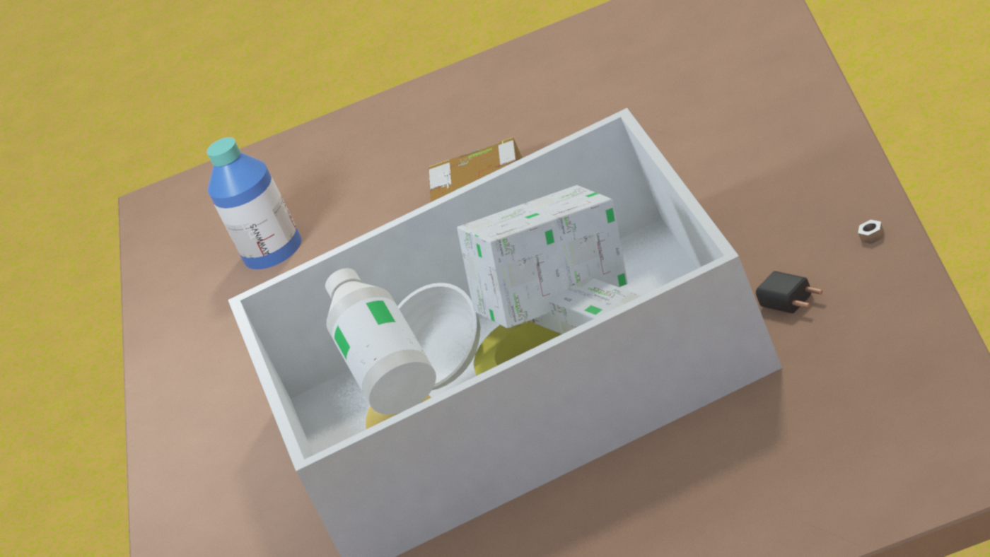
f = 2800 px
Prompt: Can you estimate how far the bottle at column 377, row 344 is from the plug at column 785, row 292 in metres? Just the number.
Response: 0.35

Prompt: Length of the straight line joining the bowl at column 443, row 328 and point column 686, row 512 in metres? Just the number.
Response: 0.34

Prompt: Quick one: depth of the bottle at column 377, row 344 in metres? Just the number.
Response: 2.35

